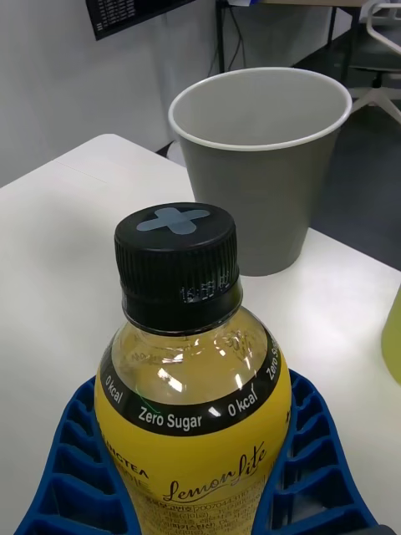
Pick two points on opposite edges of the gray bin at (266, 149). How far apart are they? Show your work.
Real size ≈ 17.6 cm
Opposite edges: (179, 138), (320, 187)
Apparent size = sqrt((320 - 179)^2 + (187 - 138)^2) = 149 px
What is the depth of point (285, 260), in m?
0.48
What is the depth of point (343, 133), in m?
2.05
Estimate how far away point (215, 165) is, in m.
0.35
